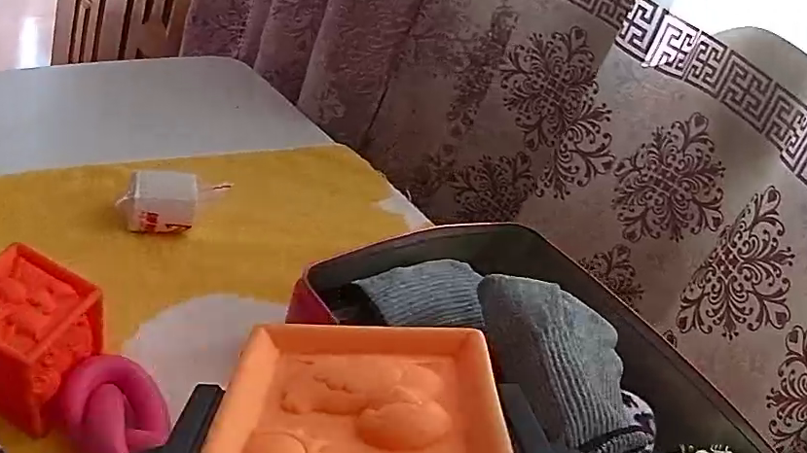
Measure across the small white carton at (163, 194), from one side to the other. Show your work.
Real size ≈ 3.8 cm
Edges: (163, 169), (163, 233)
Apparent size = 233 − 169 = 64 px
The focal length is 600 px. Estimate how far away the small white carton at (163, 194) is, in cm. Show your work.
Distance = focal length × real size / apparent size = 600 × 3.8 / 64 = 35.6 cm
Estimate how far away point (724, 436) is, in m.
0.279
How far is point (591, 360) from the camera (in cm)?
25.0
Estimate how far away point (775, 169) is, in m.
0.395
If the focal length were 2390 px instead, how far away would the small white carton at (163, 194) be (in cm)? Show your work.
Distance = focal length × real size / apparent size = 2390 × 3.8 / 64 = 141.9 cm
